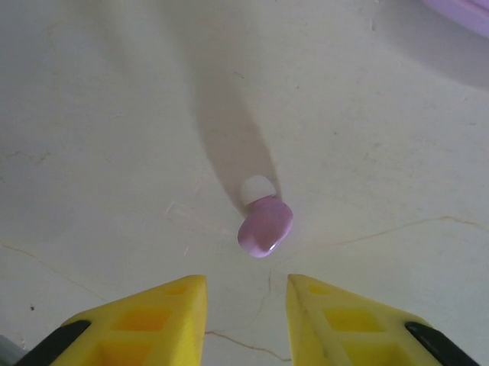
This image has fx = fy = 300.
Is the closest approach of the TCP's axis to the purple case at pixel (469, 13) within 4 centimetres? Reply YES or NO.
NO
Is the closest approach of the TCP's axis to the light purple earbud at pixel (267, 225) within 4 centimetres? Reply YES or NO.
YES
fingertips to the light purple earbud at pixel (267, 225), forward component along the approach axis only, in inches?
Close to 0.6 inches.
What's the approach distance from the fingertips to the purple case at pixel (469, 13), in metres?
0.028 metres forward.
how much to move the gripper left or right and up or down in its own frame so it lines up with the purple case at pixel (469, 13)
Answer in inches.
It's 2.4 inches right and 3.0 inches up in the gripper's frame.
